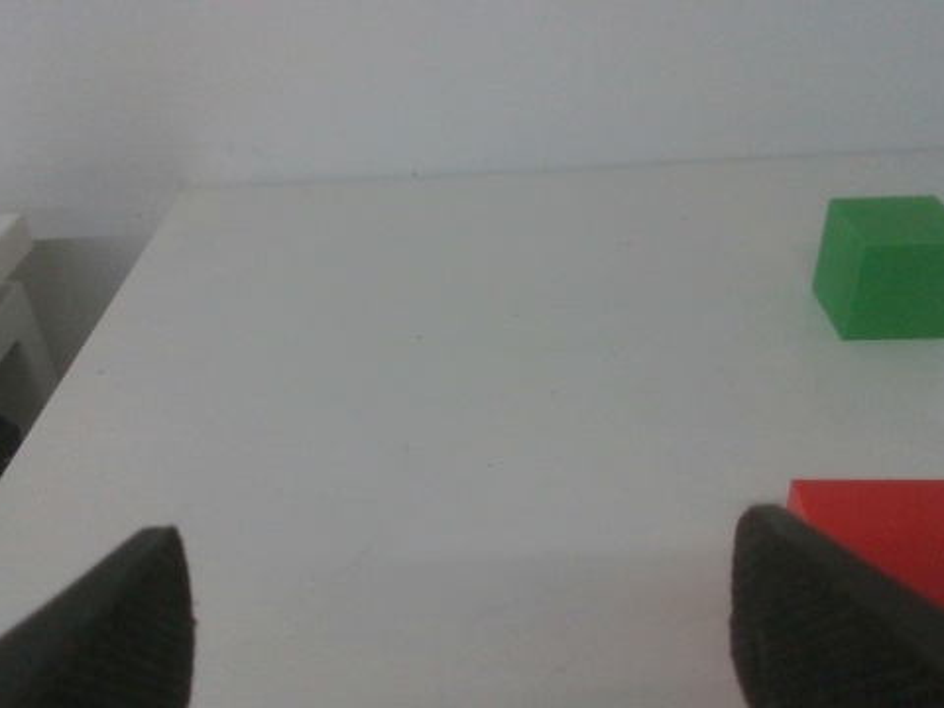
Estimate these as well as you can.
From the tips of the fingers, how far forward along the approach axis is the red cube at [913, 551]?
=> 4.7 inches
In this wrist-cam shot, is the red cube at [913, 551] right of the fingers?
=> yes
